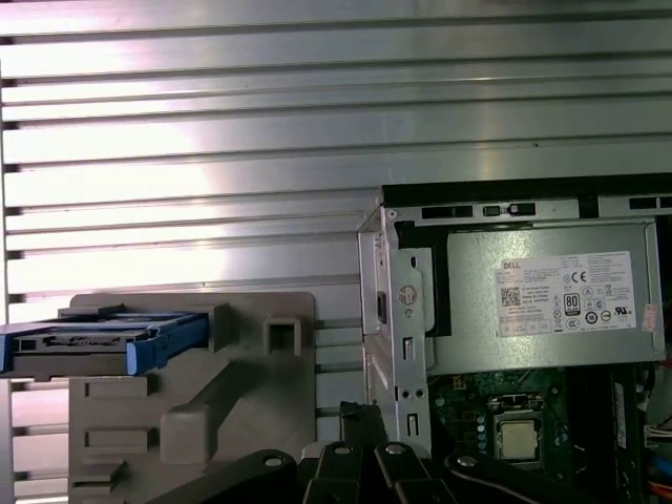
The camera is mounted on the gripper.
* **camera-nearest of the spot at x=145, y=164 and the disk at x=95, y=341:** The disk at x=95, y=341.
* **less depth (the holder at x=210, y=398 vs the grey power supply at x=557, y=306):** The grey power supply.
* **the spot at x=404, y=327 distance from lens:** 208 millimeters.
